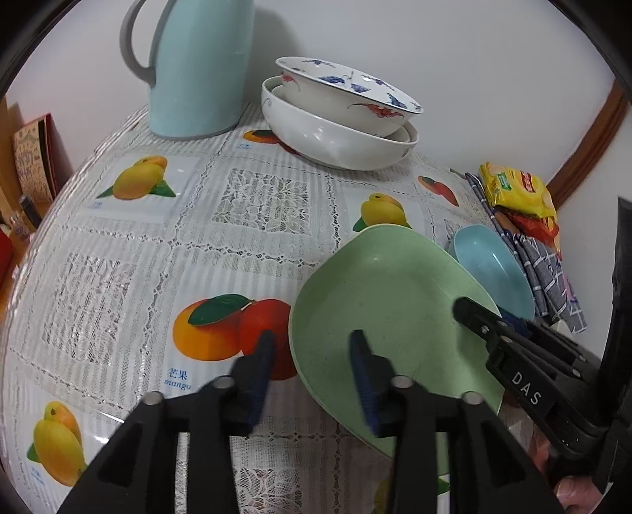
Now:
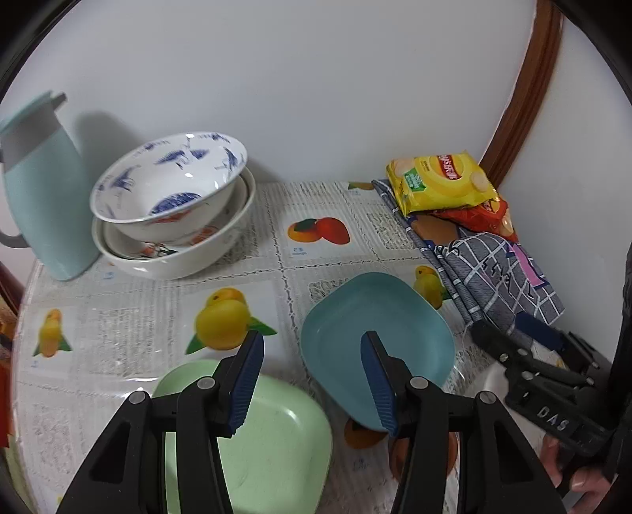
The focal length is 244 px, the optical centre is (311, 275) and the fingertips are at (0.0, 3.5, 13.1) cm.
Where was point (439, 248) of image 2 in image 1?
[517, 235]
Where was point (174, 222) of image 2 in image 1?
[377, 115]
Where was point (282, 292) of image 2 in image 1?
[426, 215]
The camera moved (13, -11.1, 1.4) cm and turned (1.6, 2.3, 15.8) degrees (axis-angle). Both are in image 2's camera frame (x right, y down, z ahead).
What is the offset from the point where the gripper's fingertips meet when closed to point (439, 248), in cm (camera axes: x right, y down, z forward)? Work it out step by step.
Match in image 1: (517, 235)
Lens distortion: too large to triangulate
Estimated depth ≈ 29.3 cm
Right of the camera ≈ 17.2 cm
Down from the camera ≈ -3.7 cm
Offset = (right, down, depth) - fingertips = (17.2, -3.7, 29.3) - (0.0, 3.5, 13.1) = (17.2, -7.2, 16.2) cm
Is that point where the fingertips would close? no
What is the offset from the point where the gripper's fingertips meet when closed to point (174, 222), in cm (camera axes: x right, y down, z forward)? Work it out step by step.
Match in image 1: (377, 115)
Lens distortion: too large to triangulate
Estimated depth ≈ 17.8 cm
Right of the camera ≈ -11.6 cm
Down from the camera ≈ -4.5 cm
Offset = (right, down, depth) - fingertips = (-11.6, -4.5, 17.8) - (0.0, 3.5, 13.1) = (-11.6, -8.0, 4.7) cm
Is that point where the fingertips would close? no
